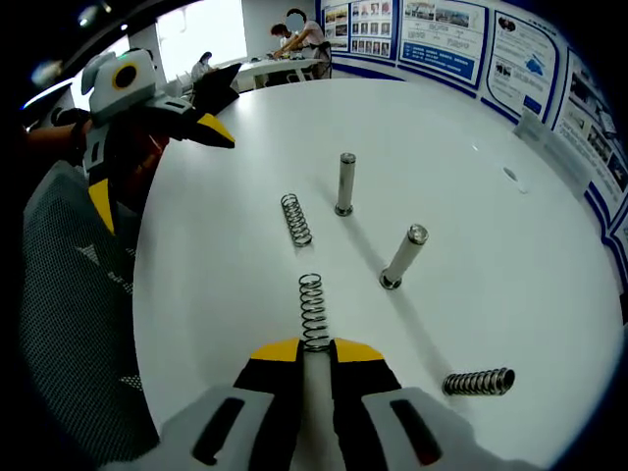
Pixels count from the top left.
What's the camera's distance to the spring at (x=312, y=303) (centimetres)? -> 14.2 centimetres.
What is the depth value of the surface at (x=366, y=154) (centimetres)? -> 25.3 centimetres.
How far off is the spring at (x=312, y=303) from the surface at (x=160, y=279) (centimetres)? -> 14.4 centimetres.
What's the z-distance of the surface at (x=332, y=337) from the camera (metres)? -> 0.127 metres.
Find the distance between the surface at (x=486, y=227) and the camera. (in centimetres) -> 18.0 centimetres.
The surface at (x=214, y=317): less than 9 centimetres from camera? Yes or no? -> No.
